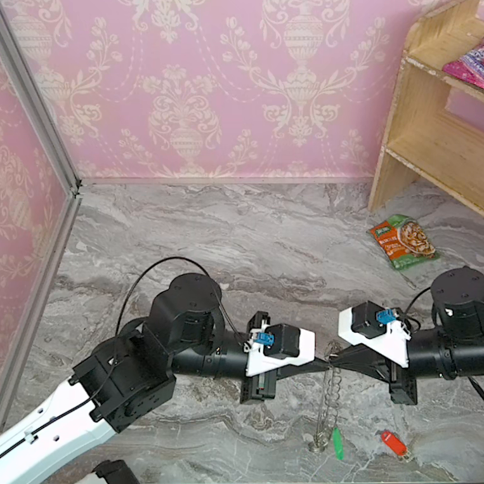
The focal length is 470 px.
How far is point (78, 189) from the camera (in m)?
1.265
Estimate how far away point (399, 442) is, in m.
0.821
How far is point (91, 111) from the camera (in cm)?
111.3
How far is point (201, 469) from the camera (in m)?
0.796
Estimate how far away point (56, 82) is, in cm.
105.5
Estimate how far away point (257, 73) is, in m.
1.037
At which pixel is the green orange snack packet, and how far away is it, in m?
(401, 240), 1.095 m
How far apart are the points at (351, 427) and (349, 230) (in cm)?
45.9
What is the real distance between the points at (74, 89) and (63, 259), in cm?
39.0
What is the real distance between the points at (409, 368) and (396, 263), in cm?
52.7
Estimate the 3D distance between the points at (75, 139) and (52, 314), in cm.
44.8
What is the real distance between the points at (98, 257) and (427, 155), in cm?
76.6
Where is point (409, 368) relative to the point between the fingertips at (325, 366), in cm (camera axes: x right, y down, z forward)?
9.1, -1.2, -4.7
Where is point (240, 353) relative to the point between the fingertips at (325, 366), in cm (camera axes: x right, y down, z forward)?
-10.3, -3.0, -5.0
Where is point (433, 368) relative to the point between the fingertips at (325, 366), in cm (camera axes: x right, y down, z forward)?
11.5, -1.6, -5.9
